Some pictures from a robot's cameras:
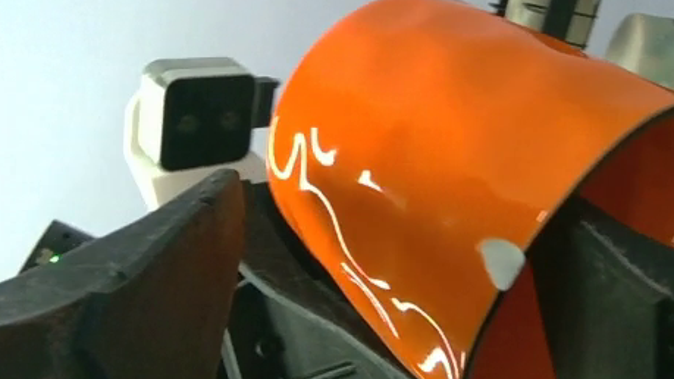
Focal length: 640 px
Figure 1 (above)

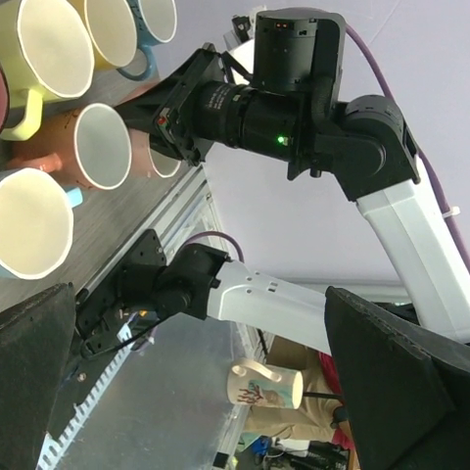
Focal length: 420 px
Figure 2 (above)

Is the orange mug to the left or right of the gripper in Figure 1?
right
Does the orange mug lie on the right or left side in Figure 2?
left
